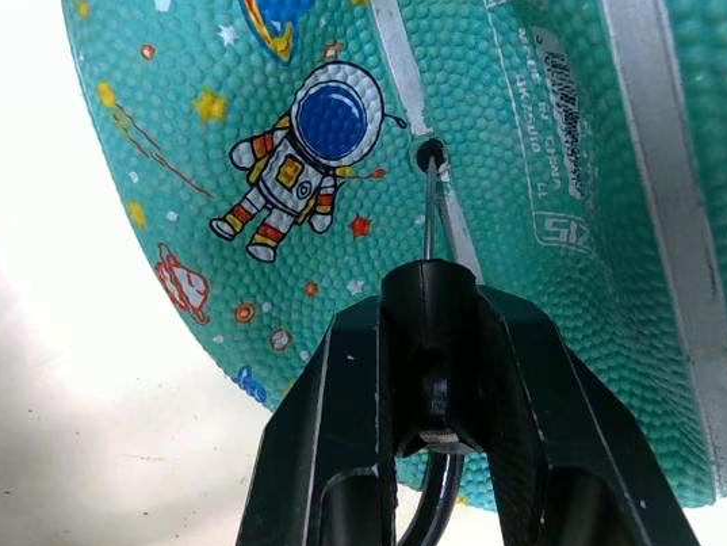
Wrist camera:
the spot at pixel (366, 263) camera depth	12 cm
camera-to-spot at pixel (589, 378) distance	7 cm
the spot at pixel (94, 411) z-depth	15 cm
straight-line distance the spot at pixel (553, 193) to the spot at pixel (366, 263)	4 cm
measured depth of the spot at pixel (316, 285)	12 cm
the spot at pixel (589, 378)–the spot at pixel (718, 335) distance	2 cm
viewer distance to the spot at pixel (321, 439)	6 cm
